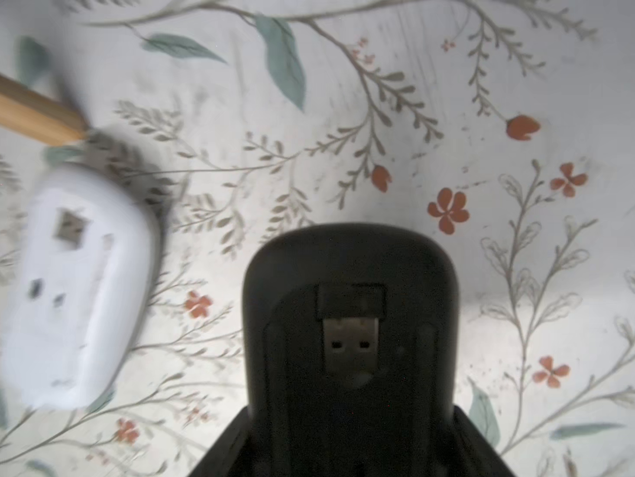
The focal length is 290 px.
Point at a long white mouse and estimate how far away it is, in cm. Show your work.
Position in the image: (88, 253)
Edges: (52, 407), (106, 178)
Apparent size = sqrt((106 - 52)**2 + (407 - 178)**2) = 235 px
Actual size ~ 10.9 cm
Depth = focal length * actual size / apparent size = 290 * 10.9 / 235 = 13.5 cm
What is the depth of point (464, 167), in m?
0.12
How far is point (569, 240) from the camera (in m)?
0.12
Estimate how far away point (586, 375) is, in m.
0.12
